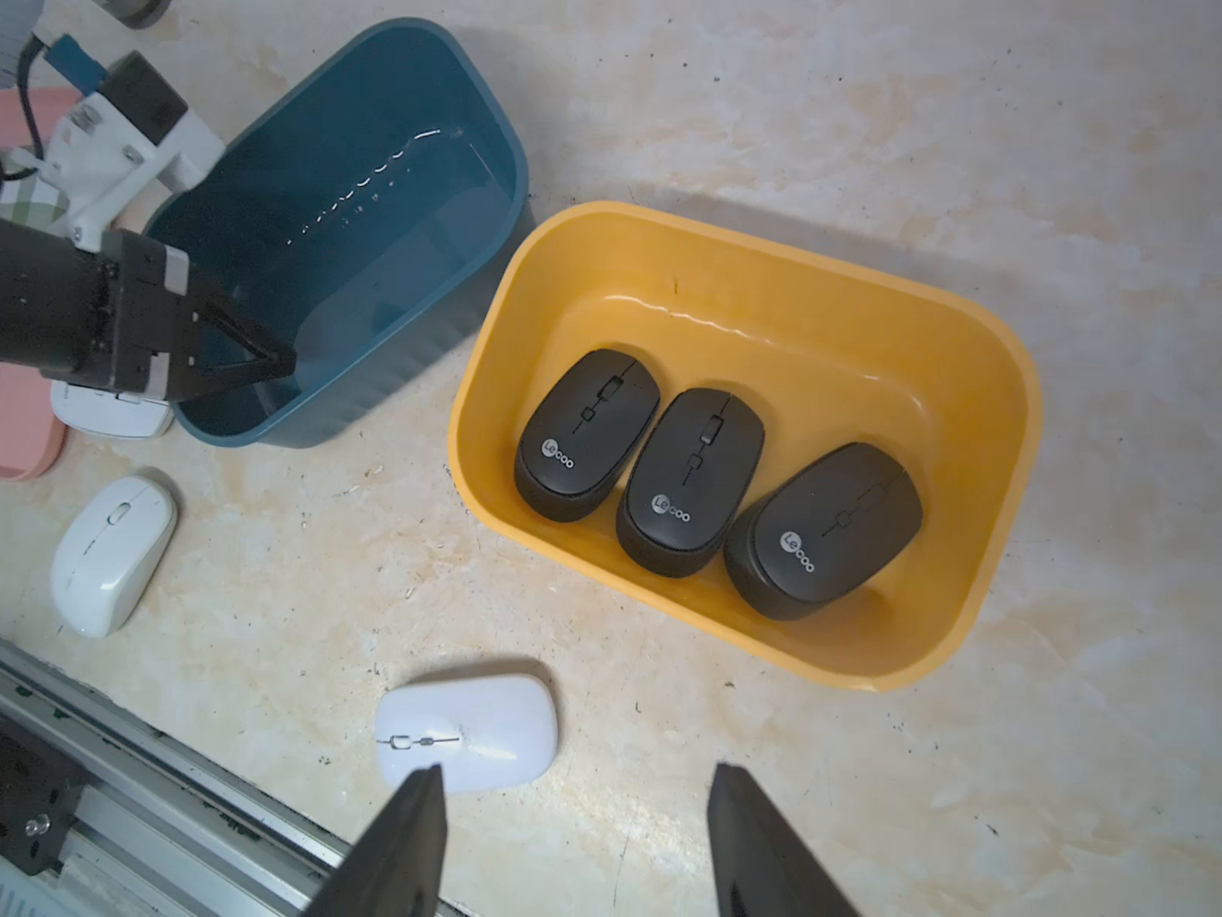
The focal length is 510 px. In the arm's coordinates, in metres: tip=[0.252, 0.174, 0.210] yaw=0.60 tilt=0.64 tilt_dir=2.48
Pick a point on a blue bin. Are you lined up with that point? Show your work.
Blue bin: at (359, 221)
Where the gripper would land if lowered straight down: (663, 628)
Gap right in the picture ~ -0.203 m
Gap up in the picture ~ 0.249 m
Picture right, in the arm's axes = (cos(yaw), sin(yaw)) = (cos(0.60), sin(0.60)) = (0.825, 0.565)
Picture up, in the arm's axes = (-sin(yaw), cos(yaw)) = (-0.565, 0.825)
Move = gap right * picture right + gap up * picture up = -0.203 * (0.825, 0.565) + 0.249 * (-0.565, 0.825) = (-0.308, 0.091) m
New position = tip + move = (0.252, 0.174) + (-0.308, 0.091) = (-0.056, 0.265) m
Length of the move = sqrt((-0.308)**2 + 0.091**2) = 0.321 m
Lined up (within 0.02 m)? 0.321 >= 0.02, so no
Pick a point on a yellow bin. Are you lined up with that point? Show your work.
Yellow bin: at (858, 354)
Where the gripper would land if lowered straight down: (663, 628)
Gap right in the picture ~ 0.105 m
Gap up in the picture ~ 0.135 m
Picture right, in the arm's axes = (cos(yaw), sin(yaw)) = (cos(0.60), sin(0.60)) = (0.825, 0.565)
Picture up, in the arm's axes = (-sin(yaw), cos(yaw)) = (-0.565, 0.825)
Move = gap right * picture right + gap up * picture up = 0.105 * (0.825, 0.565) + 0.135 * (-0.565, 0.825) = (0.010, 0.171) m
New position = tip + move = (0.252, 0.174) + (0.010, 0.171) = (0.262, 0.345) m
Length of the move = sqrt(0.010**2 + 0.171**2) = 0.171 m
Lined up (within 0.02 m)? 0.171 >= 0.02, so no
